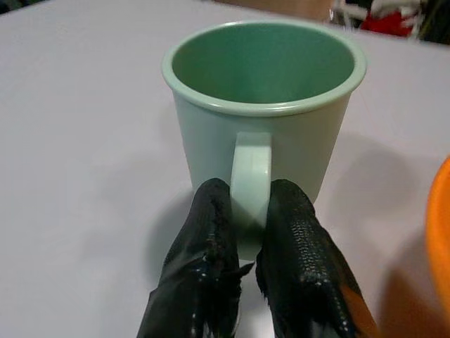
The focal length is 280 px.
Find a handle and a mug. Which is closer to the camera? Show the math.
Handle: pixel (252, 161), depth ≈ 8.7 cm
Mug: pixel (263, 88), depth ≈ 17.6 cm
Depths: 8.7 < 17.6
Answer: handle
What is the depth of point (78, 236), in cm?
17.1
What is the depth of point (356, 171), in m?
0.206
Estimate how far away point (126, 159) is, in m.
0.214
